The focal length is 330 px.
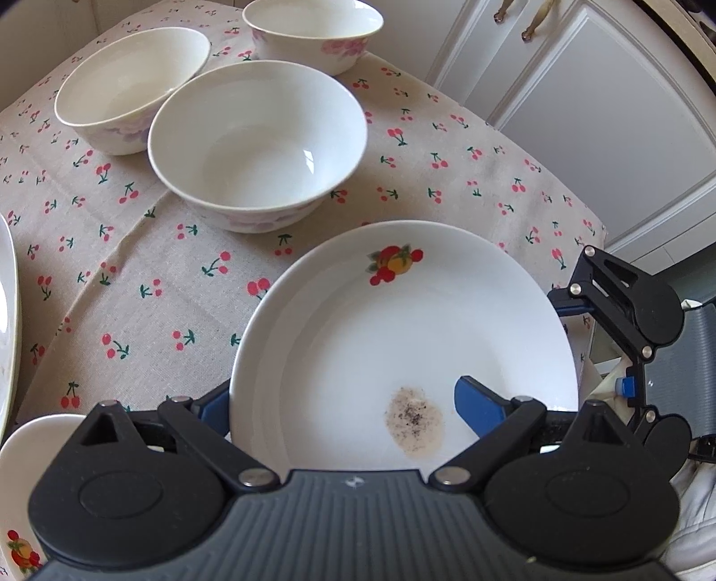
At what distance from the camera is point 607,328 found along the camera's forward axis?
6.27 inches

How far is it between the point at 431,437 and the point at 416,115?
0.765 ft

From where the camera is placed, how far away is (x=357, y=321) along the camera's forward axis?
16.0 cm

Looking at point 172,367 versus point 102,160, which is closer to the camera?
point 172,367

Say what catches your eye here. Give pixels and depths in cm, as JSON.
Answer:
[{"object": "cherry cloth", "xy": [134, 268], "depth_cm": 15.3}]

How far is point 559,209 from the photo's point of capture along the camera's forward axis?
9.68 inches

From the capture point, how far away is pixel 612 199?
538 mm

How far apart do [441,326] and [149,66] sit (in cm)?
27.4

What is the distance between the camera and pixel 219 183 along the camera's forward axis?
179mm

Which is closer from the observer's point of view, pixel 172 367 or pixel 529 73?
pixel 172 367

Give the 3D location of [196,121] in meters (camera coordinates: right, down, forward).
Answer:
(-0.085, -0.097, 0.146)

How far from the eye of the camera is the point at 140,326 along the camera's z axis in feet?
0.480

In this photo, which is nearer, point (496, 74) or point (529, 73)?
point (529, 73)

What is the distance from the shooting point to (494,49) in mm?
444

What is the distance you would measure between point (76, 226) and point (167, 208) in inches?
2.66

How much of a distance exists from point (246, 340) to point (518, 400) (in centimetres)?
10.3

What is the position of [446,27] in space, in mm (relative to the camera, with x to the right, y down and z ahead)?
(173, -517, 456)

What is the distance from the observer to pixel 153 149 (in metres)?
0.120
